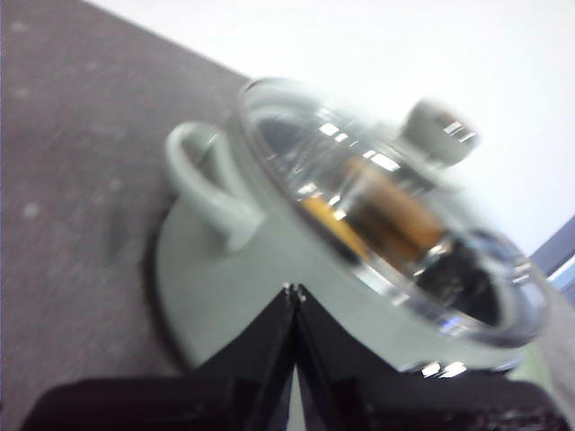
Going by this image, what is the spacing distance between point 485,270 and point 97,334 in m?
0.250

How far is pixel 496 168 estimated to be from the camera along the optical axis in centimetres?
115.0

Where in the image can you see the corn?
(377, 220)

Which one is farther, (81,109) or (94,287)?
(81,109)

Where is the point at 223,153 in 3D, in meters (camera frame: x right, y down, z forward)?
(-0.037, -0.033, 0.215)

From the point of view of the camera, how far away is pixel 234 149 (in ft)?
0.694

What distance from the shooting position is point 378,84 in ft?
2.868

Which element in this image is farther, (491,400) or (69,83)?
(69,83)

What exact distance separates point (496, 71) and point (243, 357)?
40.52 inches

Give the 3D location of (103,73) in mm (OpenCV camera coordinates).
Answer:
(-221, -166, 475)

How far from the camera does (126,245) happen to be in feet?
0.970

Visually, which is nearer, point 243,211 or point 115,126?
point 243,211

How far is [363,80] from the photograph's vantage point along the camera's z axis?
0.856 m

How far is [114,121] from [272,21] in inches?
16.70

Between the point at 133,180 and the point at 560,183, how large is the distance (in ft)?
4.467

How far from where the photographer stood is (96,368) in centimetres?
22.0

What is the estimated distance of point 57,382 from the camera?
20.4 cm

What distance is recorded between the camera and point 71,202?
0.299 meters
